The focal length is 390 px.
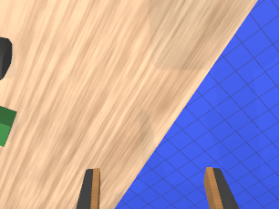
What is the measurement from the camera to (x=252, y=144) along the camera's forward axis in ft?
1.146

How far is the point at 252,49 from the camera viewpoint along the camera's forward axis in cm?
30.0

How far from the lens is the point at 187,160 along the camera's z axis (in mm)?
357

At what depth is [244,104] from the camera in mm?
326

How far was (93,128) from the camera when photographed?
335 millimetres

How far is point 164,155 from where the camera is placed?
13.92 inches

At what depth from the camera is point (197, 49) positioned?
0.299 metres

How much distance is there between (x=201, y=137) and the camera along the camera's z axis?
0.344m
